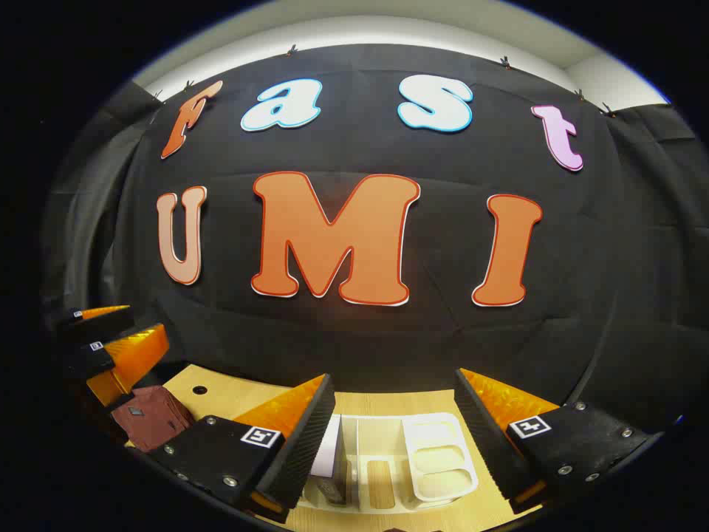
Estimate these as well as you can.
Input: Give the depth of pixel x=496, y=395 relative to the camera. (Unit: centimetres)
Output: 9.1
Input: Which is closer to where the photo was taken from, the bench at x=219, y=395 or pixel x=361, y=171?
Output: pixel x=361, y=171
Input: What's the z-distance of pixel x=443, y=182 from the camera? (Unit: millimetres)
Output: 457
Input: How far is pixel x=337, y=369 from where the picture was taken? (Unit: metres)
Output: 0.615
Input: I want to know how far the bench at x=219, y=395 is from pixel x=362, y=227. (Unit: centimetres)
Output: 72.8
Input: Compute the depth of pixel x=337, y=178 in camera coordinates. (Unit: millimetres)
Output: 477
